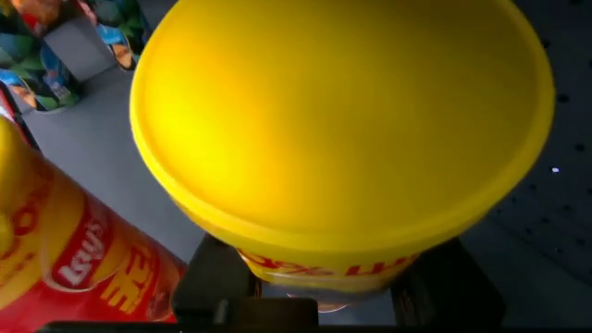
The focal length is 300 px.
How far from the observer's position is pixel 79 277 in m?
0.118

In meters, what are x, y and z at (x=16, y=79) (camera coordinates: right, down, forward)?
(-0.323, -0.102, 0.356)

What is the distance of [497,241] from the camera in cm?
27.3

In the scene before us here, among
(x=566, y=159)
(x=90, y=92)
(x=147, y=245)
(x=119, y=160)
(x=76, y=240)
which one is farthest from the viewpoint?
(x=90, y=92)

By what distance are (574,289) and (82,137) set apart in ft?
1.737

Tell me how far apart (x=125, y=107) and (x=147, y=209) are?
0.570 ft

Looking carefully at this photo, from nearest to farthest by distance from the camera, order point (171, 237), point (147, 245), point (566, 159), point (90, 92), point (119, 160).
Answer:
point (147, 245) → point (566, 159) → point (171, 237) → point (119, 160) → point (90, 92)

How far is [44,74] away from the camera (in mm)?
366

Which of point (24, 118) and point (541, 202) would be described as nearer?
point (541, 202)

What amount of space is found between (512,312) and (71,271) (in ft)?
0.970

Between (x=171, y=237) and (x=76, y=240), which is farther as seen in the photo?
(x=171, y=237)

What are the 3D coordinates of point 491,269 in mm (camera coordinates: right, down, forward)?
(168, 88, 259)

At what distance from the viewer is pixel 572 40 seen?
0.546 feet

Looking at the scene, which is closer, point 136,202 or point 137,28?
point 136,202

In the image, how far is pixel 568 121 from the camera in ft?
0.626

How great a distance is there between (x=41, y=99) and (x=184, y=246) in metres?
0.283

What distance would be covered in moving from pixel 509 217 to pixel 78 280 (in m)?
0.313

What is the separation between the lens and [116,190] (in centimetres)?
33.3

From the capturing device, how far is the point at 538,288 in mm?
250

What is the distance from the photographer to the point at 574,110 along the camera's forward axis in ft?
0.606

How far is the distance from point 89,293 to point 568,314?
1.063 ft

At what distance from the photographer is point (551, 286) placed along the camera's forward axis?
25.0cm

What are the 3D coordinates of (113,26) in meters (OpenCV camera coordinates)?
(-0.221, -0.172, 0.372)
